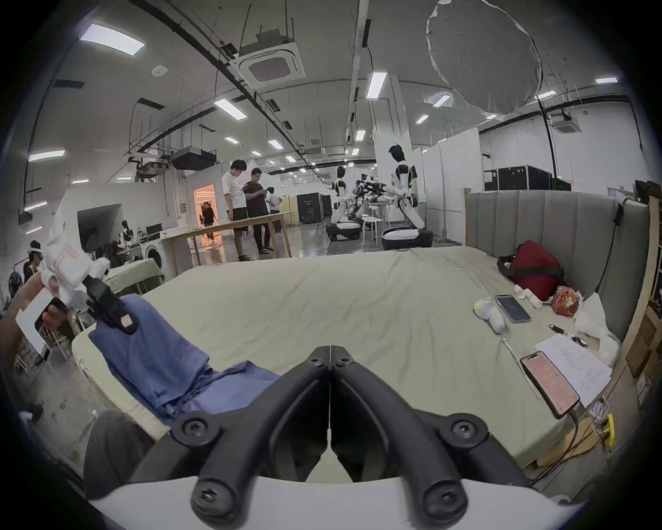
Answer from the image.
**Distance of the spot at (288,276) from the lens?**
about 0.88 m

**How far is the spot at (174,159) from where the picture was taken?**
about 4.50 m

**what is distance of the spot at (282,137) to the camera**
about 6.58 m

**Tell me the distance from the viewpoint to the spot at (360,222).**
about 4.19 m

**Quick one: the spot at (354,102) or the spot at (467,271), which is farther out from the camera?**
the spot at (354,102)

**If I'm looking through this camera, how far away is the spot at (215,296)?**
about 0.73 m

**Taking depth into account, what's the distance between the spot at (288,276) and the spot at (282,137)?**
about 7.87 m

